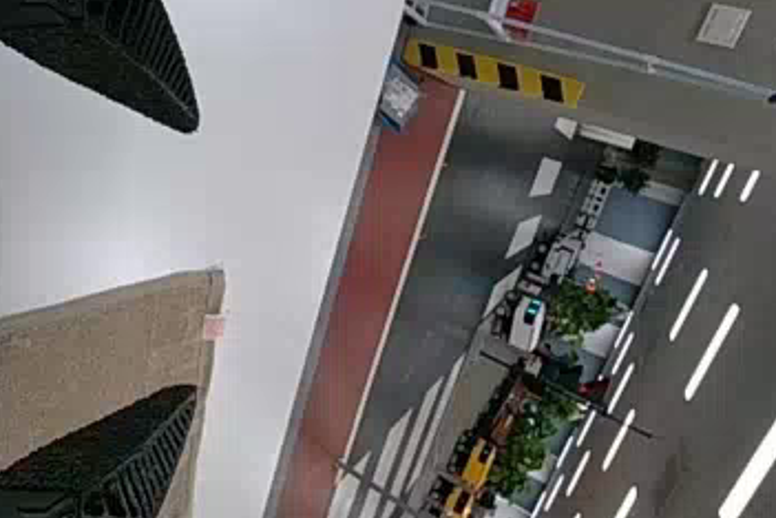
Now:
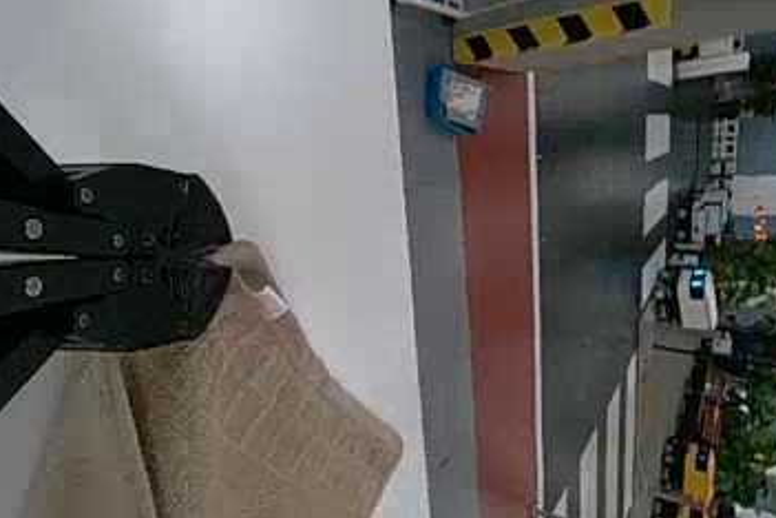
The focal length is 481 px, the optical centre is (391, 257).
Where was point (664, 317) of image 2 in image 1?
[497, 331]
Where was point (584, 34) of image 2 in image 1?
[513, 86]
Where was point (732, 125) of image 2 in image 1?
[605, 188]
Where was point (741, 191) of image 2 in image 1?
[592, 245]
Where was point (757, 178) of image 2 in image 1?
[606, 239]
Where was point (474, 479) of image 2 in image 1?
[296, 424]
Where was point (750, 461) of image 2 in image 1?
[519, 462]
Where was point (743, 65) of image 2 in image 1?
[628, 144]
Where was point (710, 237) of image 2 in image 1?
[555, 276]
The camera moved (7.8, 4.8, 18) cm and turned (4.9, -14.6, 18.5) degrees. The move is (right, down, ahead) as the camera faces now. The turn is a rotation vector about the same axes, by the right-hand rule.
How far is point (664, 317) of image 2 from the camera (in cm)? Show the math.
Same point in image 1: (497, 331)
Lens distortion: small
Corrected for the turn = (497, 331) rotated by (-4.9, 14.6, -18.5) degrees = (665, 320)
Parallax in y = 320 - 317 = 3 px, too small to triangulate
Depth by eye ≈ 692.8 cm
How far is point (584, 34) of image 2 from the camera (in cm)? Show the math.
Same point in image 1: (513, 86)
Lens distortion: small
Corrected for the turn = (513, 86) rotated by (-4.9, 14.6, -18.5) degrees = (587, 67)
Parallax in y = 67 - 34 = 33 px
Pixels from centre = 67 - 257 = -190 px
Depth = (focal length · move down - pixels from centre · move ahead) / parallax = (481 · 4.8 - (-190) · 18) / 33 = (2308.8 - (-3420)) / 33 = 5728.8 / 33 = 173.6 cm
